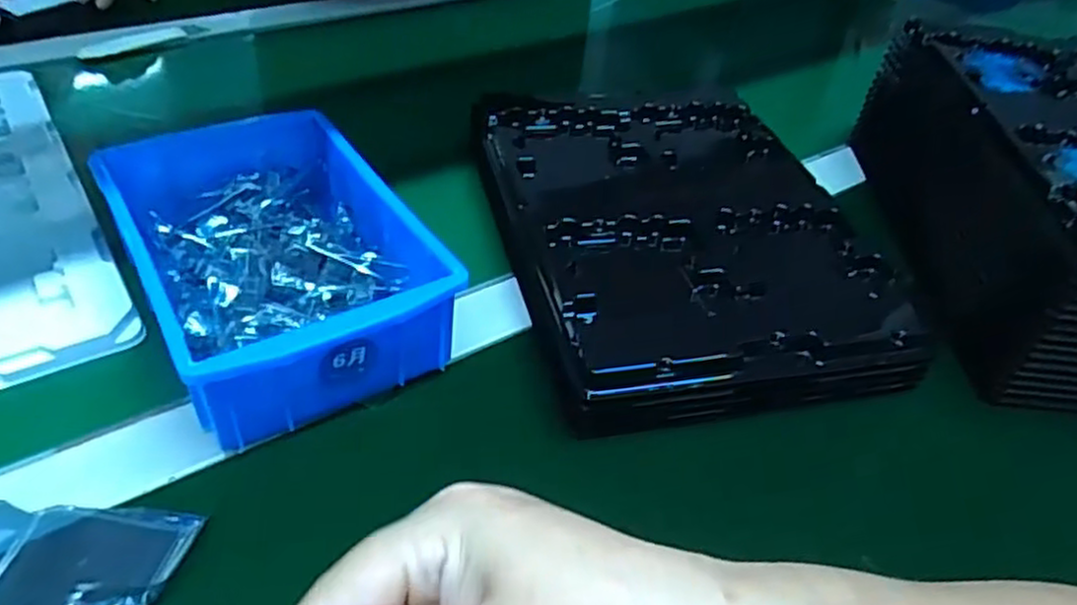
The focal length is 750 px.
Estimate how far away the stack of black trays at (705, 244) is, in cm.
47.8
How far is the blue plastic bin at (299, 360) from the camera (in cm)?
40.5
